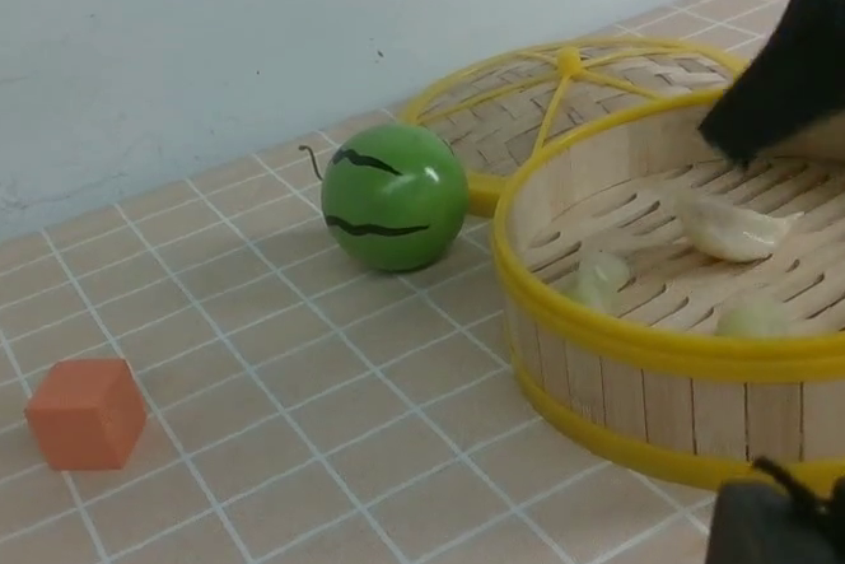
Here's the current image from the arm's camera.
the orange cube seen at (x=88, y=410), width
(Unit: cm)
Around 5.3 cm across.
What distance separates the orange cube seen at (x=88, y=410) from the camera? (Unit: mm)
Around 487 mm.
